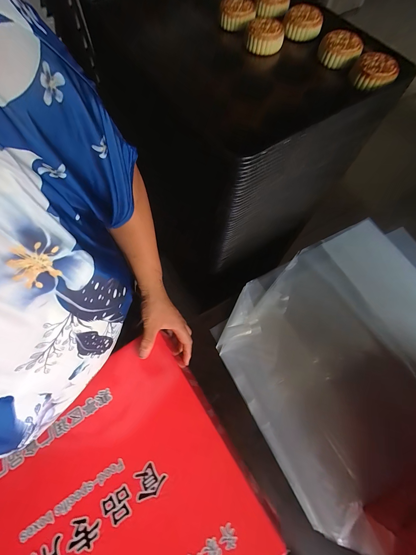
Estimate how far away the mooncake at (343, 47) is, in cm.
45.8
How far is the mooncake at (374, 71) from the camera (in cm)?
42.9
